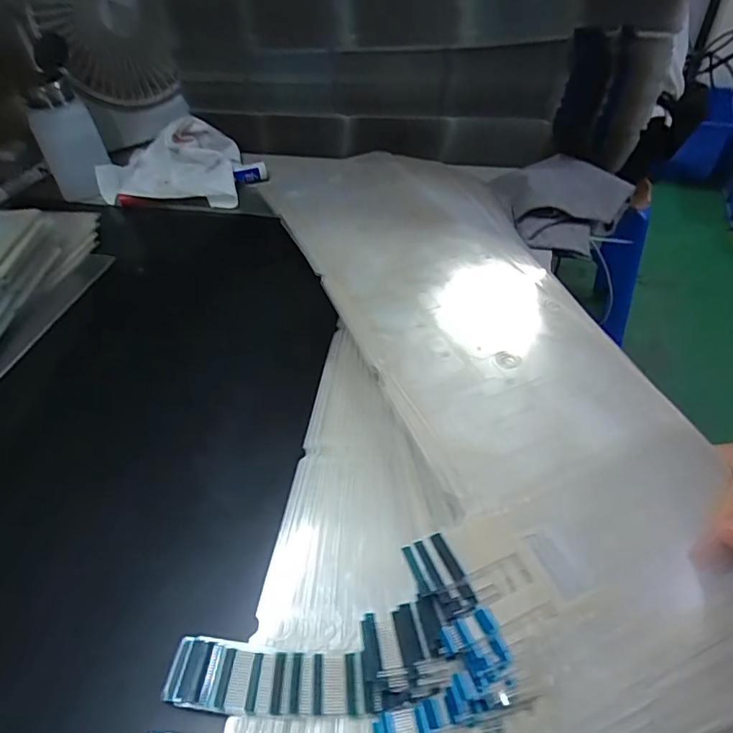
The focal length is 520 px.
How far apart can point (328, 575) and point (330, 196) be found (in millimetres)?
309

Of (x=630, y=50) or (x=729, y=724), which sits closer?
(x=729, y=724)

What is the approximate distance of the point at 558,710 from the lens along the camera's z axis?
17.4 centimetres

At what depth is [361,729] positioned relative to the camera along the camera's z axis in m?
0.18

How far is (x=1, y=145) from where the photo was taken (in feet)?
1.89

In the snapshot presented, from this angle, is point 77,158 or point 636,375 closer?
point 636,375

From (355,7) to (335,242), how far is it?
0.739ft

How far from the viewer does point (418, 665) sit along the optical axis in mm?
190

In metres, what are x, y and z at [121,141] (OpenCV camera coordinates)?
(-0.271, -0.248, 0.572)

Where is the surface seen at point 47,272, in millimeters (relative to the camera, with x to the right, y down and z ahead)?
(-248, -73, 401)

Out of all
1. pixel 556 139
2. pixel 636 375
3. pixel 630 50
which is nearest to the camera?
pixel 636 375

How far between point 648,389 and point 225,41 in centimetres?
45.6

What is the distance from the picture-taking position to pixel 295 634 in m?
0.21

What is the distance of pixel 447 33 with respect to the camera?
1.447 feet

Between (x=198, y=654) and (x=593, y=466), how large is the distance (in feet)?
0.61

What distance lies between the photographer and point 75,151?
478 mm

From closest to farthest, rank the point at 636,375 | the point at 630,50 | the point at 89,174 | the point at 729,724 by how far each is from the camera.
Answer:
the point at 729,724
the point at 636,375
the point at 630,50
the point at 89,174

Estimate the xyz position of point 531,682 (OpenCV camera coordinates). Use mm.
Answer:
(57, 109, 178)

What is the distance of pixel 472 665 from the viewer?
0.18 m

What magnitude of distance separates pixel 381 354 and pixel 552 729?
18.5 cm

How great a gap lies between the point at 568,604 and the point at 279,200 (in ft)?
1.18

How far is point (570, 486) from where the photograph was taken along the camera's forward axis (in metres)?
0.23

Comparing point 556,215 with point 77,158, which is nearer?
point 556,215
